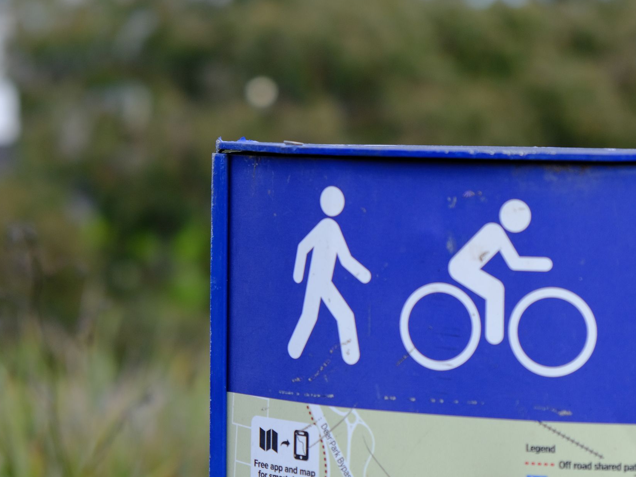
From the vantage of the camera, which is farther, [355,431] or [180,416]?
[180,416]

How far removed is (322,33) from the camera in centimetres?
1406

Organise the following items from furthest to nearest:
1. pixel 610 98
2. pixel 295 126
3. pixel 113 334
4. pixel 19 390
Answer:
pixel 610 98, pixel 295 126, pixel 113 334, pixel 19 390

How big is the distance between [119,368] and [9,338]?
3.06 metres

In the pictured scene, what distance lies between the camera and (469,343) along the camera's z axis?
5.60 feet

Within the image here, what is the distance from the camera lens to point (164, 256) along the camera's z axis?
13865mm

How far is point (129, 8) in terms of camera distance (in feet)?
46.9

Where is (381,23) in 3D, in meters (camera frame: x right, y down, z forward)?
(0.95, -3.23, 14.38)

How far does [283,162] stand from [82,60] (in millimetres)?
13294

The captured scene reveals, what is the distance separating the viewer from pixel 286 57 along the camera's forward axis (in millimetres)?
14000

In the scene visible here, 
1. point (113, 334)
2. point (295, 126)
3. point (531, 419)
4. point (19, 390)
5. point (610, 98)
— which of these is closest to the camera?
point (531, 419)

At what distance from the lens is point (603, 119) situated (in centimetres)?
1537

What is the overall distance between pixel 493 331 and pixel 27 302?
358cm

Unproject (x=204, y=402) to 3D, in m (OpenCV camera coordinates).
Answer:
(-0.59, 0.86, 4.97)

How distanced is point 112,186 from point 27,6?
323 centimetres

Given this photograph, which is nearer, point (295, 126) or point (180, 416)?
point (180, 416)

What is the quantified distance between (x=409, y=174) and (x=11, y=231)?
7.55ft

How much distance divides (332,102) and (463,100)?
1979 mm

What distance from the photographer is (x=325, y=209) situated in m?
1.79

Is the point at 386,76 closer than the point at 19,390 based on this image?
No

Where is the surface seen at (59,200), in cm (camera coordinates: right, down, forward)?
(-364, -53, 1324)

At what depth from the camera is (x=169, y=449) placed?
175 inches

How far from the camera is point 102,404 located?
4.52m
